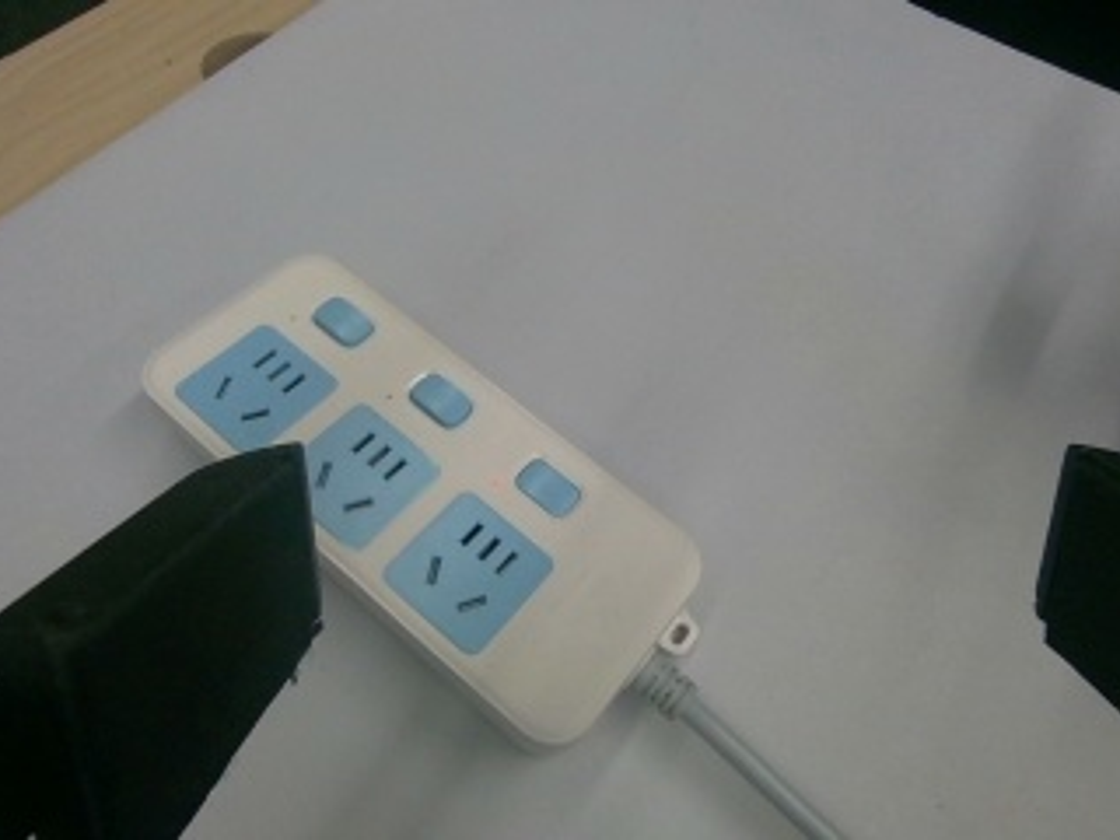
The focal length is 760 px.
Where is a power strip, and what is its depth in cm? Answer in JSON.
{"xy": [425, 502], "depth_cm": 21.3}
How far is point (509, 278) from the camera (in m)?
0.291
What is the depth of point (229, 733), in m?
0.071
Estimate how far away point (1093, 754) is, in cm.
23.5
